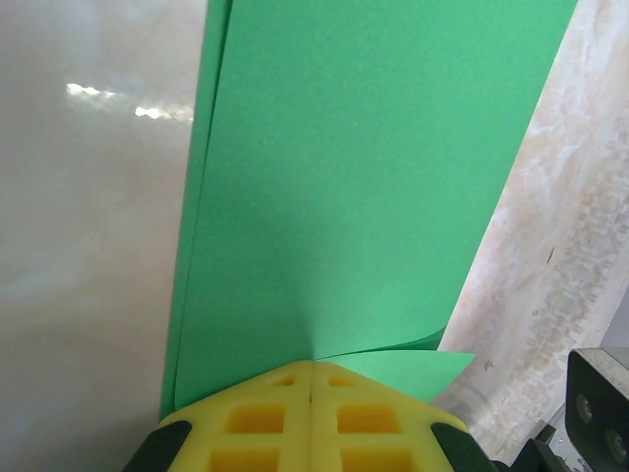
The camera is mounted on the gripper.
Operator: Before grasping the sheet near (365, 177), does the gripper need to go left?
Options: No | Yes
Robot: No
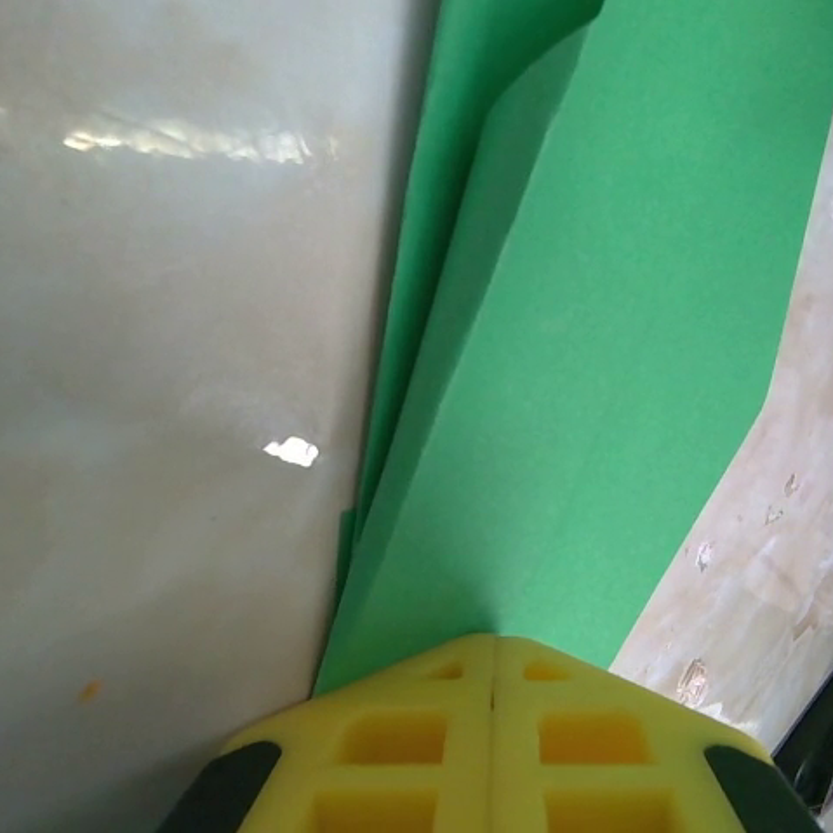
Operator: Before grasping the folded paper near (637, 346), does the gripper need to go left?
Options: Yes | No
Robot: No
